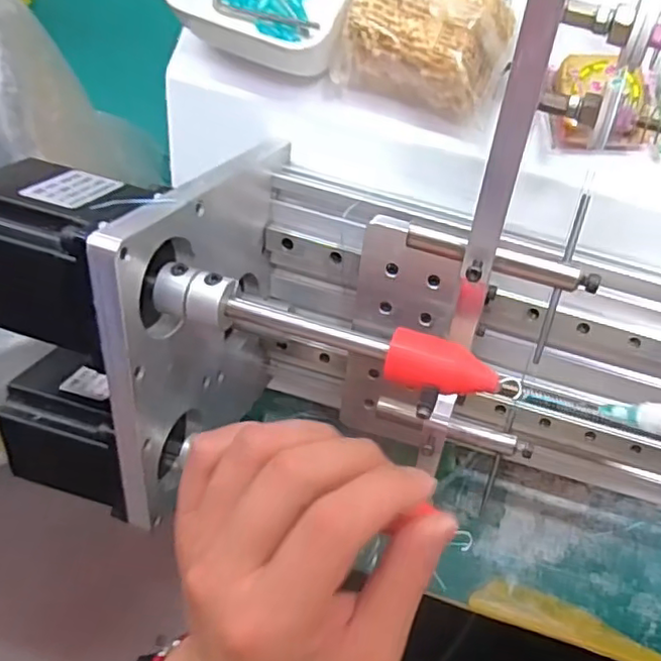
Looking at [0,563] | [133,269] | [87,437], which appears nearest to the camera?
[133,269]

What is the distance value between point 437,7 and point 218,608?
25.2cm

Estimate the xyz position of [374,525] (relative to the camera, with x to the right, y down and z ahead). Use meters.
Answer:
(0.016, 0.065, 0.199)

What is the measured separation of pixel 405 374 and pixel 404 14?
159mm

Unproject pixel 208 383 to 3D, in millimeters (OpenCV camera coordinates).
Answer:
(-53, 26, 295)

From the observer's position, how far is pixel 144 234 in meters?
0.217

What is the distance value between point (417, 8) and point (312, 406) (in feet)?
0.768

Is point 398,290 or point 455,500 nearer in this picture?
point 398,290

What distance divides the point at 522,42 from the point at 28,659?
1538 millimetres

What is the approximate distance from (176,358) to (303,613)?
4.44 inches

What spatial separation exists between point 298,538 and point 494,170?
132 mm

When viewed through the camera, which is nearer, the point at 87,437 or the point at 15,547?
the point at 87,437

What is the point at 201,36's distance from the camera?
12.60 inches

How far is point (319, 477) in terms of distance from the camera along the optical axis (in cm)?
20.8

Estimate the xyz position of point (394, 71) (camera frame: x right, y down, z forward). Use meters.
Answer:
(0.031, -0.113, 0.285)

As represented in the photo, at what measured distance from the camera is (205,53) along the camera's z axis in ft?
1.064

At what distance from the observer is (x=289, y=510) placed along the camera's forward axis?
204mm

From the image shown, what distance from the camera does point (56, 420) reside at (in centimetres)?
26.5

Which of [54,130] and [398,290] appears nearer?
[398,290]

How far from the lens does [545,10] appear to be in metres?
0.165

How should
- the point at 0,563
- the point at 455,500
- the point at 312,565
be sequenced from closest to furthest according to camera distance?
the point at 312,565, the point at 455,500, the point at 0,563

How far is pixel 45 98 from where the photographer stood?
0.331m

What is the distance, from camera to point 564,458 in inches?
12.84
